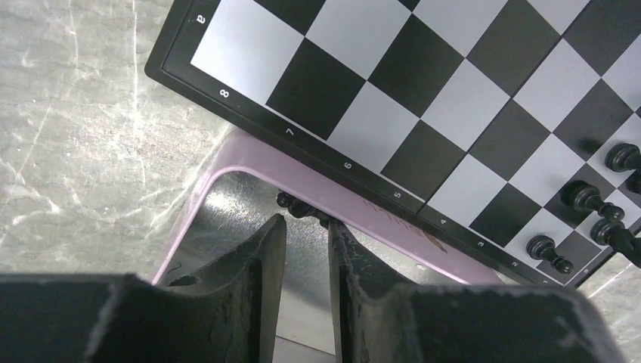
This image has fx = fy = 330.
[request] pixel (101,53) further than 12in from cam
[reply] No.
[request] What distance is pixel (339,61) from the camera at, in inches? Roughly is fine. Just the number.
[reply] 5
[request] How far back from the lens is pixel (431,19), in inches? Roughly is fine. Just the number.
[reply] 5
[request] Estimate depth: pixel (301,160). In inches, please. Roughly is fine. Just the number.
[reply] 6
[request] Find the distance between pixel (339,61) and pixel (101,53). In inches, please. Roughly is fine. Just the number.
[reply] 4
[request] Report the depth value at pixel (434,98). In inches, please. Roughly is fine. Just the number.
[reply] 6
[request] Compute the depth of pixel (430,136) in camera coordinates. In inches, please. Roughly is fine. Just the number.
[reply] 6
